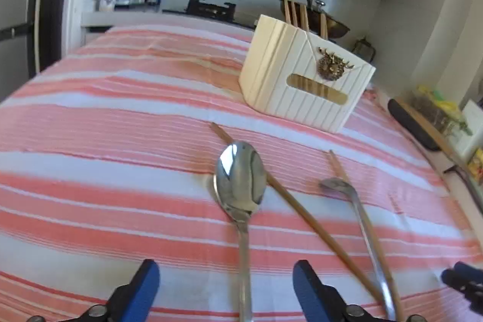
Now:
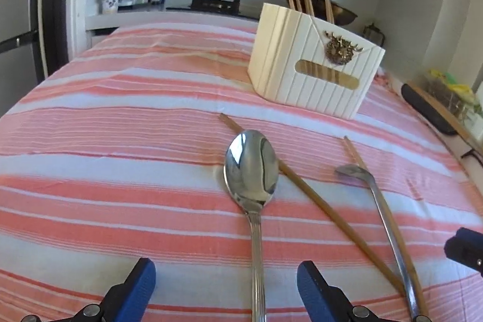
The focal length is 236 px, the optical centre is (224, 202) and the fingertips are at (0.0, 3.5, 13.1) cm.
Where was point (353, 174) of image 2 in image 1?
[336, 187]
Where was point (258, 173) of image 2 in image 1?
[247, 184]
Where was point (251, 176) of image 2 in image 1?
[241, 187]
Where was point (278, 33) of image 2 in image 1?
[273, 46]
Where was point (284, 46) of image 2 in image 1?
[278, 60]
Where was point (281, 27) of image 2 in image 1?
[276, 40]
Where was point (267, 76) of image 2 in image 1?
[258, 87]
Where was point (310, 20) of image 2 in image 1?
[305, 36]
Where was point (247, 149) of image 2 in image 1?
[237, 161]
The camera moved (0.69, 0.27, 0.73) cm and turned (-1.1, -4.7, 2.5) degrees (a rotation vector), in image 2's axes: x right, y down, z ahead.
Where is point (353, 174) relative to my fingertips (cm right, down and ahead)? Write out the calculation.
Match in image 1: (336, 187)
Lens distortion: too large to triangulate
Depth by eye ~ 19.4 cm
Right of the camera ~ 11.9 cm
Down from the camera ~ -2.6 cm
Offset = (right, down, depth) - fingertips = (11.9, -2.6, 19.4) - (0.0, 3.5, 13.1) = (11.9, -6.1, 6.3) cm
Between the fingers? no
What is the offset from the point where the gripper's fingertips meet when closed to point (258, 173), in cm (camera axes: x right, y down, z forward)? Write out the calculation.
Match in image 1: (247, 184)
Lens distortion: small
With the camera's turn undone = (247, 184) rotated by (1.1, 4.7, -2.5) degrees = (266, 178)
Shift in x = 266 - 258 = 8 px, too small to triangulate
Depth by eye ~ 16.5 cm
Right of the camera = (x - centre x) * depth / focal length = (258 - 224) * 16.5 / 236 = 2.4 cm
Down from the camera = (y - centre y) * depth / focal length = (173 - 202) * 16.5 / 236 = -2.0 cm
Offset = (right, down, depth) - fingertips = (2.4, -2.0, 16.5) - (0.0, 3.5, 13.1) = (2.4, -5.5, 3.4) cm
Between the fingers? no
